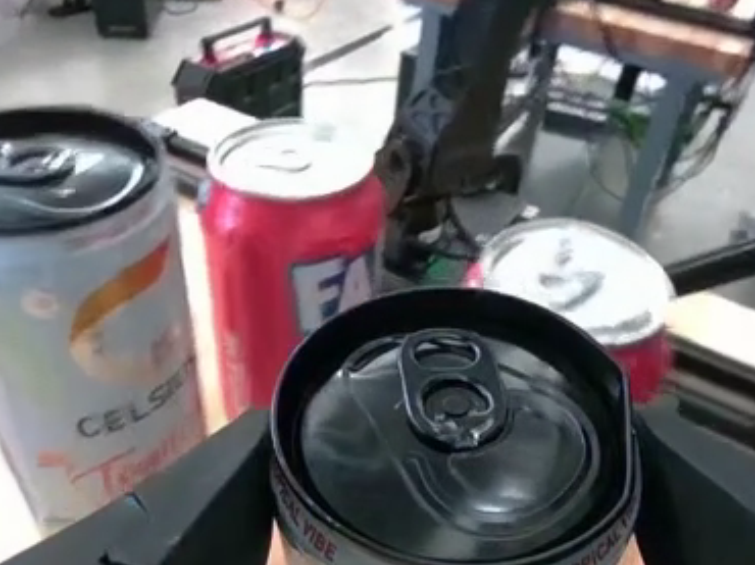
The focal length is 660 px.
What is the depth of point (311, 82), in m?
3.049
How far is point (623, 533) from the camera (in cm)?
8.5
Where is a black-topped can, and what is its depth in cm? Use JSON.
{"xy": [447, 455], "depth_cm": 9.0}
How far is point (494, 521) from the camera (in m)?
0.083
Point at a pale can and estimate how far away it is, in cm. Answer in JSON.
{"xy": [39, 298], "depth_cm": 13.2}
